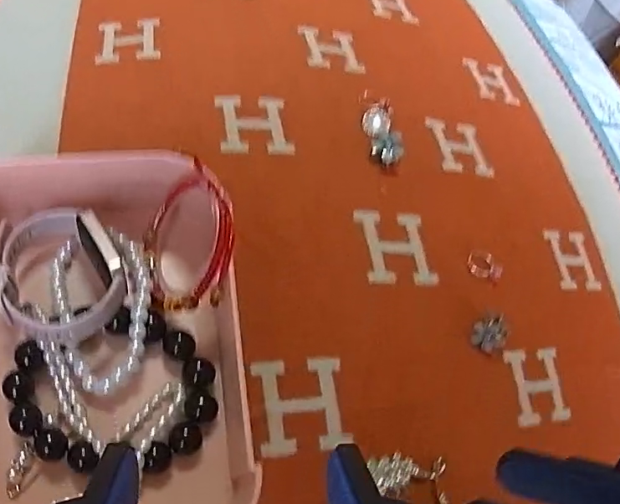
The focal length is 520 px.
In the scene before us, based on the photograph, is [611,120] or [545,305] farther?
[611,120]

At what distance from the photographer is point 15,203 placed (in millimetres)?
226

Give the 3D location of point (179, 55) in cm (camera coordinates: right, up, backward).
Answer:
(-8.8, 14.1, -33.9)

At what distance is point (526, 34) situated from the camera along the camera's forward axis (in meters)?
0.506

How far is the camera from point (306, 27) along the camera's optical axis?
0.392m

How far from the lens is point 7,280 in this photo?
0.658 ft

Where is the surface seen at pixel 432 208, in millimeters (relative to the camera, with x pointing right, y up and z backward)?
(79, 29, -328)

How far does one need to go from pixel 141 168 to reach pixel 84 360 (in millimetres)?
95

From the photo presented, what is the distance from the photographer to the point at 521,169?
379 millimetres

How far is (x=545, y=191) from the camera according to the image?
0.375m

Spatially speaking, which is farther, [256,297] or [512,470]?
[256,297]

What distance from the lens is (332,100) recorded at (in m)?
0.353

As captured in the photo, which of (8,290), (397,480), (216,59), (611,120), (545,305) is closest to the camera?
(8,290)

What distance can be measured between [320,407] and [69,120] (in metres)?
0.225

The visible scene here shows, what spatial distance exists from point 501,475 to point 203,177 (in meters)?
0.179

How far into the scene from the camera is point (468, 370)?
27.8 cm

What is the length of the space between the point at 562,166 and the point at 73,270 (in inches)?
15.03

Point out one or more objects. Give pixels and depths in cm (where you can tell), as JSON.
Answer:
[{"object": "red bangle", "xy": [194, 239]}, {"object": "pale watch band", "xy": [48, 276]}, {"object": "silver bracelet", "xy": [393, 470]}, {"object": "thin pink ring", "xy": [484, 265]}, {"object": "small crystal earring", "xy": [380, 130], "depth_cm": 34.4}]
